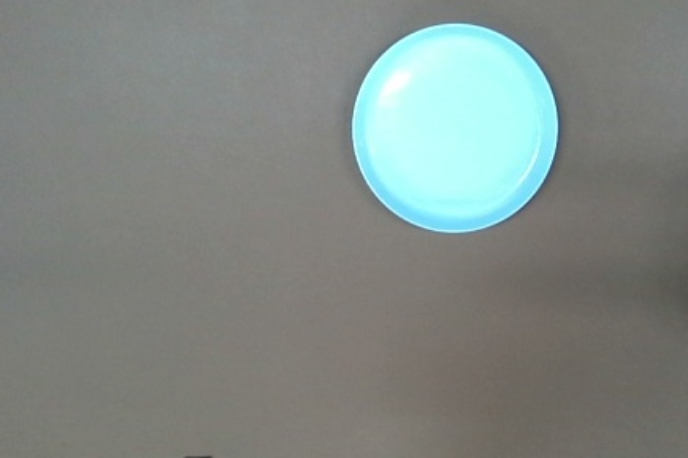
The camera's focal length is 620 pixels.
<question>Grasp planning: width of the light blue plate at (455, 105) in inches? Digits only.</question>
<answer>7.3</answer>
